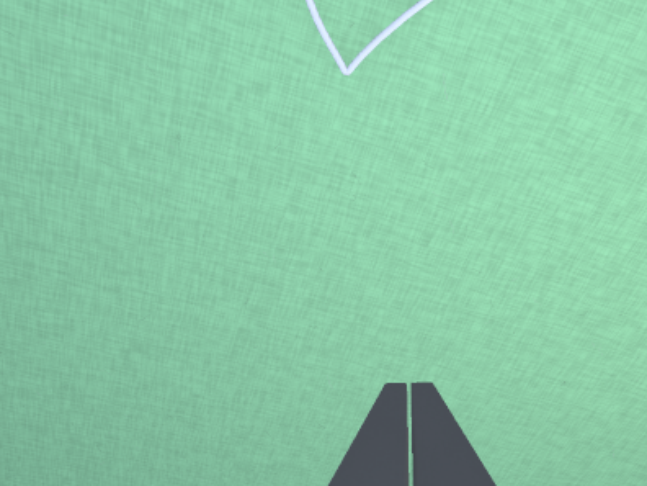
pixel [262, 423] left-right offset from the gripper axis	left by 0.12m
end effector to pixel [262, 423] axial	0.24m
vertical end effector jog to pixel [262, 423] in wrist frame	down by 0.29m
